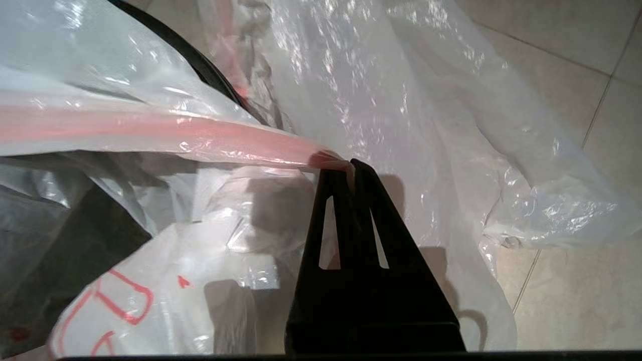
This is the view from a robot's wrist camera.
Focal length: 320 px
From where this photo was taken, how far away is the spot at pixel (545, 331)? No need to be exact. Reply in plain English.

The spot at pixel (545, 331) sits 36 centimetres from the camera.

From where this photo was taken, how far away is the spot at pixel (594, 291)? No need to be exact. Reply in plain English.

The spot at pixel (594, 291) sits 36 centimetres from the camera.

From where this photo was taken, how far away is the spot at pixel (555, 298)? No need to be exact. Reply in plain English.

The spot at pixel (555, 298) sits 36 centimetres from the camera.

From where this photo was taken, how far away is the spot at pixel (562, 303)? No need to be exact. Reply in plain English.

The spot at pixel (562, 303) sits 36 centimetres from the camera.

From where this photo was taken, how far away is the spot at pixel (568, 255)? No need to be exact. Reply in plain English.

The spot at pixel (568, 255) sits 37 centimetres from the camera.

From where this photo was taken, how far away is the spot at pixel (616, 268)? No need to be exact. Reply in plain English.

The spot at pixel (616, 268) sits 36 centimetres from the camera.

